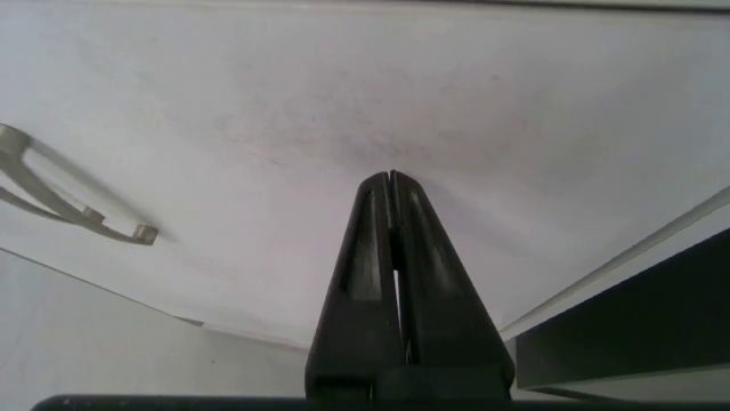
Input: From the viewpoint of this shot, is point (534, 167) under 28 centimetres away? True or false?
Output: true
